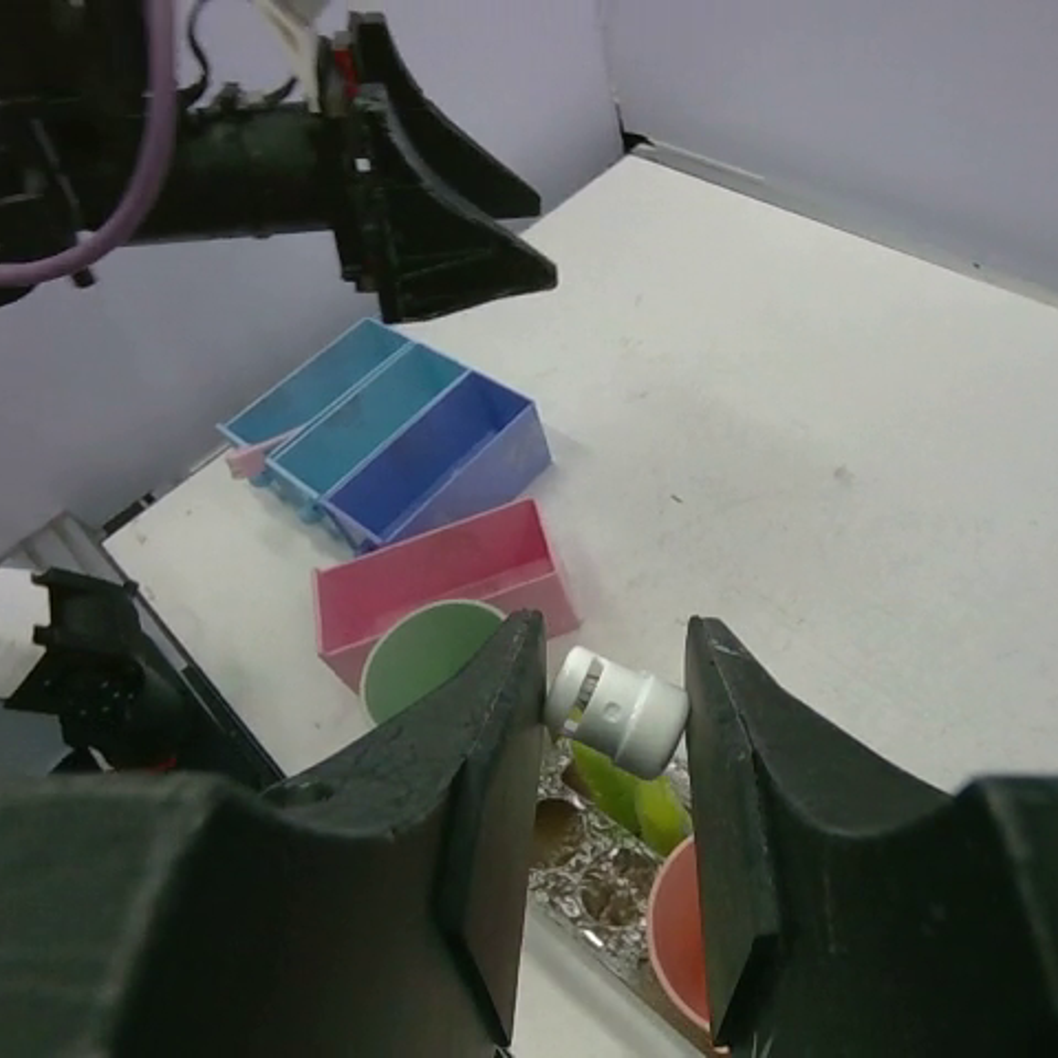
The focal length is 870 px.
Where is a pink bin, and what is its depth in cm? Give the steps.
Position in the image: (494, 556)
Opposite edges: (318, 644), (555, 561)
Span in pixels = √((555 - 318)² + (644 - 561)²) = 251 px
Physical span ≈ 18.1 cm
Depth = focal length × physical span / span in pixels = 870 × 18.1 / 251 = 62.7 cm
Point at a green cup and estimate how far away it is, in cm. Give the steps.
Position in the image: (437, 640)
Opposite edges: (361, 694), (488, 606)
Span in pixels = √((488 - 361)² + (694 - 606)²) = 155 px
Physical span ≈ 7.9 cm
Depth = focal length × physical span / span in pixels = 870 × 7.9 / 155 = 44.3 cm
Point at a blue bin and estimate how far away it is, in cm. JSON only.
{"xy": [486, 457], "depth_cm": 66.2}
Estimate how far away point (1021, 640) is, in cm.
56.7
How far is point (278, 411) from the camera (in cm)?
75.1
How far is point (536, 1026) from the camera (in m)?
0.48
